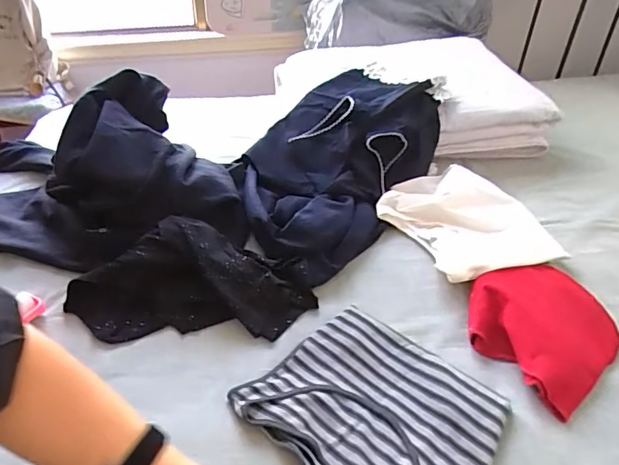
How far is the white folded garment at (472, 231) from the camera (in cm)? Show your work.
Opposite edges: (376, 205), (569, 256)
True size ≈ 33.6 cm
Size in pixels = √((569 - 376)² + (256 - 205)²) = 200 px
Focal length ≈ 470 px
Depth = focal length × true size / size in pixels = 470 × 33.6 / 200 = 79.0 cm
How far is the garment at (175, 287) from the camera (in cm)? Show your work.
Opposite edges: (62, 305), (318, 301)
True size ≈ 37.0 cm
Size in pixels = √((318 - 62)² + (305 - 301)²) = 256 px
Depth = focal length × true size / size in pixels = 470 × 37.0 / 256 = 67.9 cm
